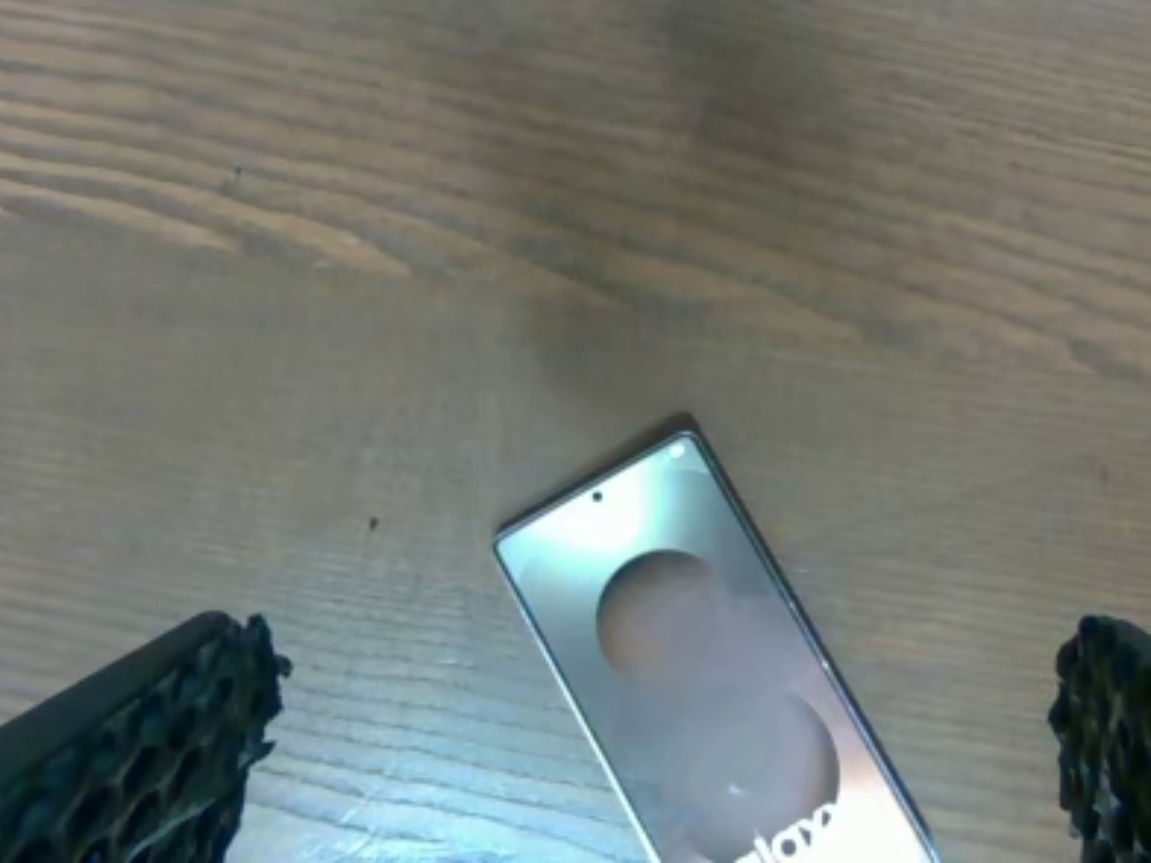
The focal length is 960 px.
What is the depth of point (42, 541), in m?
0.30
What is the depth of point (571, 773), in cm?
30.4
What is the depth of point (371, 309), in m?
0.33
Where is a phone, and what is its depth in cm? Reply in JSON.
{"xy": [756, 779], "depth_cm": 30.9}
